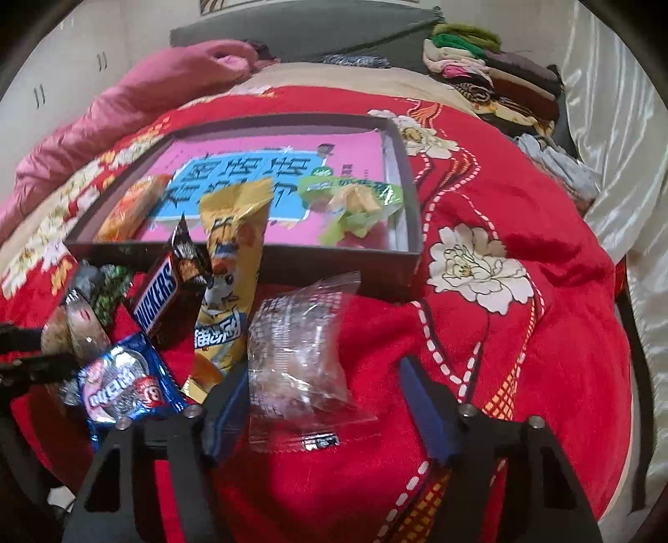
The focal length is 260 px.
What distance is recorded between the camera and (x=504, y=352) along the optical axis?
0.114 metres

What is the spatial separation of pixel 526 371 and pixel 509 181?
0.202 m

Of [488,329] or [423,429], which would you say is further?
[488,329]

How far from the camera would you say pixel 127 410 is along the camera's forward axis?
0.289 feet

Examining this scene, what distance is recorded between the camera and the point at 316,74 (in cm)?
73.4

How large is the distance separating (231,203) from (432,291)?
0.412 feet

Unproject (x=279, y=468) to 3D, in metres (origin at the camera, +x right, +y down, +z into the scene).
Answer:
(-0.023, 0.077, 0.091)

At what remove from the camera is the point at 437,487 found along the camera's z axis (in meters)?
0.082

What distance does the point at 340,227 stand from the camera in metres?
0.137

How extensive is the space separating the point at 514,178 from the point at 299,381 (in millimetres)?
293

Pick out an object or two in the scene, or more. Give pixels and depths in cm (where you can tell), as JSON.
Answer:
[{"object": "green packet", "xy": [355, 204], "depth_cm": 14.1}, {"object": "clear crinkled packet", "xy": [300, 367]}, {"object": "pink quilt", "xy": [125, 100]}]

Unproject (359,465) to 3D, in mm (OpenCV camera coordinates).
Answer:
(12, 74, 91)

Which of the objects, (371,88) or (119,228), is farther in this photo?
(371,88)

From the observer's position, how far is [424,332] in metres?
0.118

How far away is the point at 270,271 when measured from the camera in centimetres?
13.3

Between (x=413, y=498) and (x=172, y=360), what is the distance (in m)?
0.146

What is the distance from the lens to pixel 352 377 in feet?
0.367
